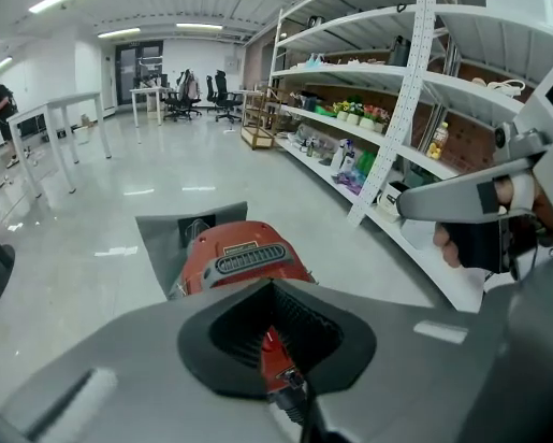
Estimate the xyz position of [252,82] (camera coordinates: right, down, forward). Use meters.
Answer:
(-0.666, -4.117, 3.731)

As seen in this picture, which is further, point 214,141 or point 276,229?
point 214,141

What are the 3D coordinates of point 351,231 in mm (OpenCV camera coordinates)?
(501, 75, 1036)

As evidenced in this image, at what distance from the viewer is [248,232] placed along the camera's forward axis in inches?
11.49

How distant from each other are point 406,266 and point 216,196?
1.341 meters

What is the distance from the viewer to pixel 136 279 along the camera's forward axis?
0.548 metres

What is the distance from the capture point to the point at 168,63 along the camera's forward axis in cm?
291.9

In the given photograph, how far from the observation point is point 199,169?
1.318m

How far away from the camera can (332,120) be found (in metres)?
1.047

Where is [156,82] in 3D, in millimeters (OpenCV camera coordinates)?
(-2698, -3054, 2261)

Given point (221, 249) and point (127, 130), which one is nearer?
point (221, 249)

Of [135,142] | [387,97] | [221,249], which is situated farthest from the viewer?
[135,142]

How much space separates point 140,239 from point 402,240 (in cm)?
140.6

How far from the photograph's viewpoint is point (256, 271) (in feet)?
0.729

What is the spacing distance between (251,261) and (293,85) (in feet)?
9.731

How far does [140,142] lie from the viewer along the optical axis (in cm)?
164.3

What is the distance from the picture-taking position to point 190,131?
2.228 metres

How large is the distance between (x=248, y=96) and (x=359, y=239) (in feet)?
12.189

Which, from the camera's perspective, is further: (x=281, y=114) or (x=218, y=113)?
(x=218, y=113)

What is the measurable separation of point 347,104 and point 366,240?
1.153m

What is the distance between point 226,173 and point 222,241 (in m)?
1.210

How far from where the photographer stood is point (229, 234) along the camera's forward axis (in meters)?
0.280

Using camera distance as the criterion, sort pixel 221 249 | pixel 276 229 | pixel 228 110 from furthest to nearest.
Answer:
pixel 228 110 > pixel 276 229 > pixel 221 249
